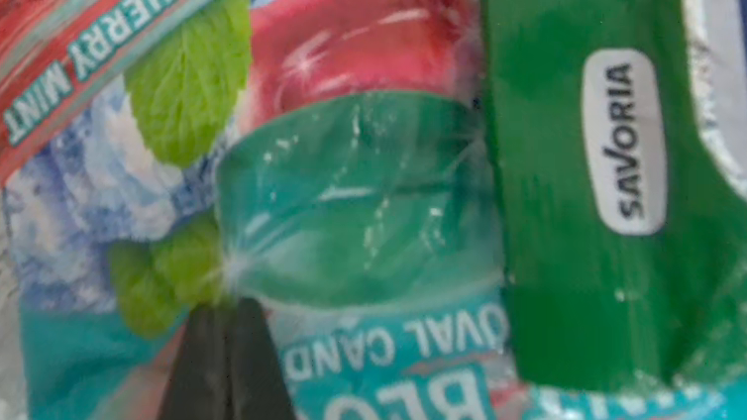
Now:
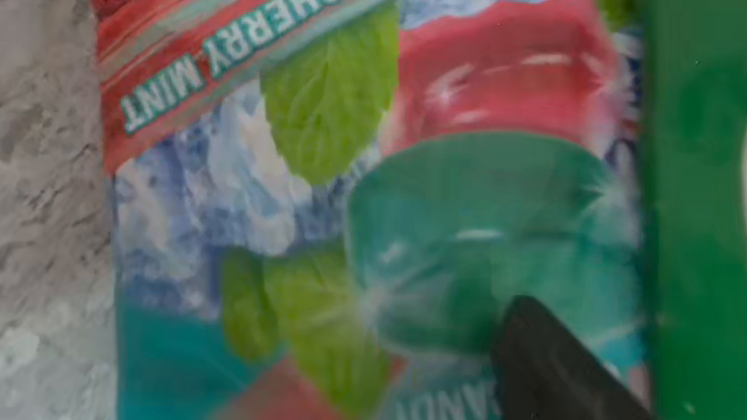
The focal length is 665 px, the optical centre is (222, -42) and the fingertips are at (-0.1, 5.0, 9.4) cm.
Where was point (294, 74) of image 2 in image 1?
[154, 67]
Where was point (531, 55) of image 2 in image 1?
[389, 14]
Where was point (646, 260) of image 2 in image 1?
[500, 214]
